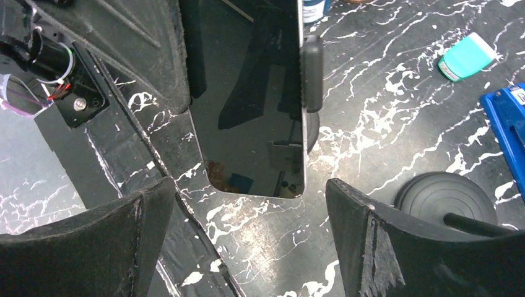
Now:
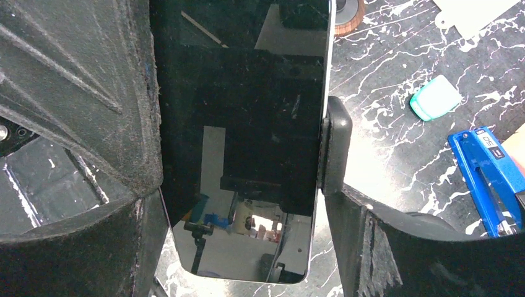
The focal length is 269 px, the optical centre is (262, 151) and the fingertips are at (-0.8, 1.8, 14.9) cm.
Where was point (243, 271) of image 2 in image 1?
[266, 187]
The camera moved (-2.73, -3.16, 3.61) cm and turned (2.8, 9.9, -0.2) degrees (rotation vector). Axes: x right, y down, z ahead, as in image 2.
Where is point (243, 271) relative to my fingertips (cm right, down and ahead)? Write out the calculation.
In image 1: (266, 187)
Lens distortion: small
Without the rotation = (266, 187) rotated by (-2.8, -9.9, 0.2) degrees = (219, 201)
Disparity in y = 201 - 271 = -70 px
Pixels from centre = 201 - 151 = 50 px
Depth = (focal length * move down - pixels from centre * move ahead) / disparity = (269 * (-3.16) - 50 * 3.61) / (-70) = (-850.04 - 180.5) / (-70) = -1030.54 / (-70) = 14.7 cm
Right of the camera = (x - centre x) * depth / focal length = (243 - 262) * 14.7 / 269 = -1.0 cm
Down from the camera = (y - centre y) * depth / focal length = (271 - 151) * 14.7 / 269 = 6.6 cm
Offset = (right, down, depth) - fingertips = (-1.0, 6.6, 14.7) - (-0.8, 1.8, 14.9) = (-0.2, 4.8, -0.2) cm
Between the fingers? no
